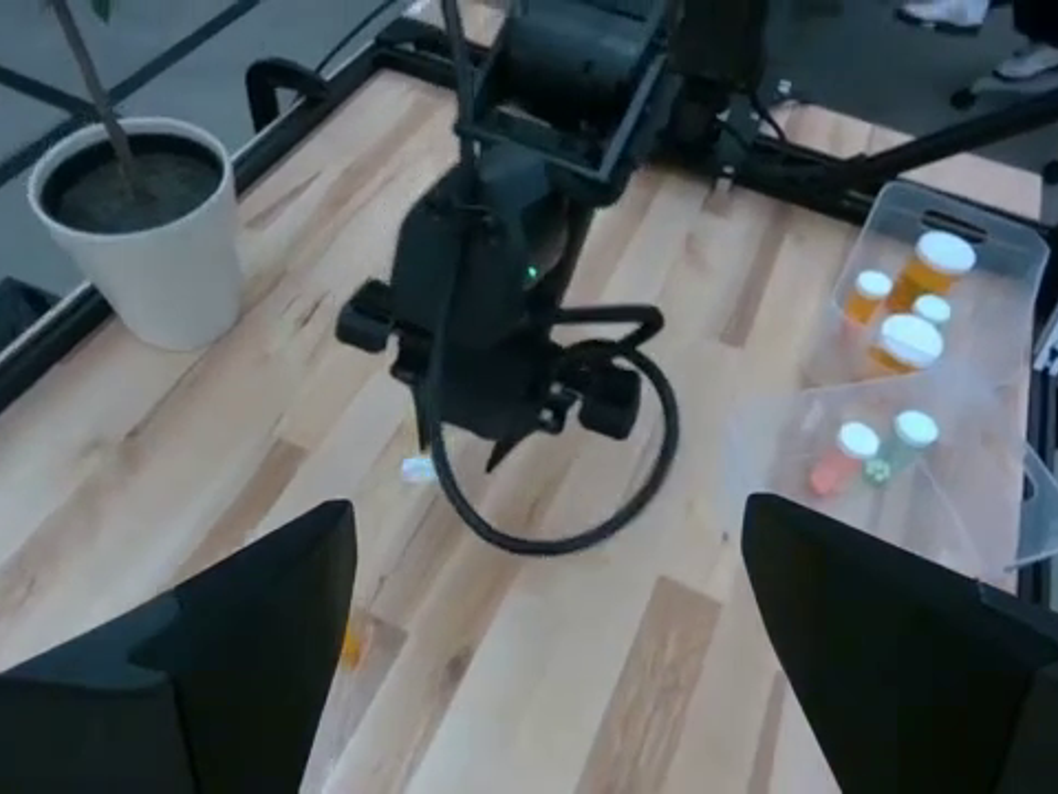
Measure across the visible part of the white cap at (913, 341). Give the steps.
Actual size ≈ 4.5 cm
Endpoints: (882, 326), (939, 354)
Size in pixels = sqrt((939 - 882)^2 + (354 - 326)^2) = 64 px
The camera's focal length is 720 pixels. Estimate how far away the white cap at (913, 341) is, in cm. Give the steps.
Depth = focal length * actual size / size in pixels = 720 * 4.5 / 64 = 50.6 cm
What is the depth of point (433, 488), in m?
0.527
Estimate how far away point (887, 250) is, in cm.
65.5
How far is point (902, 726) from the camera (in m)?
0.072
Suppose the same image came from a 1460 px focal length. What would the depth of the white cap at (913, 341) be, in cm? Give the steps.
Depth = focal length * actual size / size in pixels = 1460 * 4.5 / 64 = 102.7 cm
